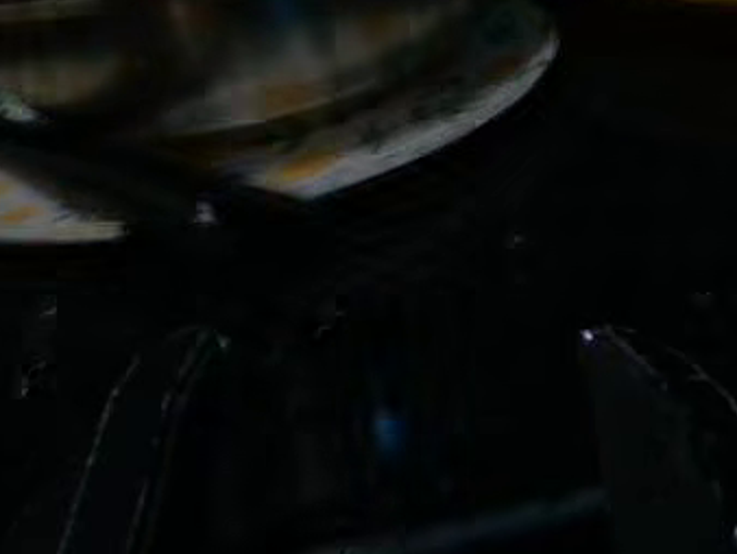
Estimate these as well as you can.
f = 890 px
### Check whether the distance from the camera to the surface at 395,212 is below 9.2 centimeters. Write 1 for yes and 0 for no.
0

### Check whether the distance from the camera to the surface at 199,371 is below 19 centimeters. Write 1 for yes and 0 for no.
1

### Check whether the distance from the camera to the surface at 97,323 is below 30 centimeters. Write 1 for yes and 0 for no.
1

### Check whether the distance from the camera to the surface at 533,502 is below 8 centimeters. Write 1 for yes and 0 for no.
0

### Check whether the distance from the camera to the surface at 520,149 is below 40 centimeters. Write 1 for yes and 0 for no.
1

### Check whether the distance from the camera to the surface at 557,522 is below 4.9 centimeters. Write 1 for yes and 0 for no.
0

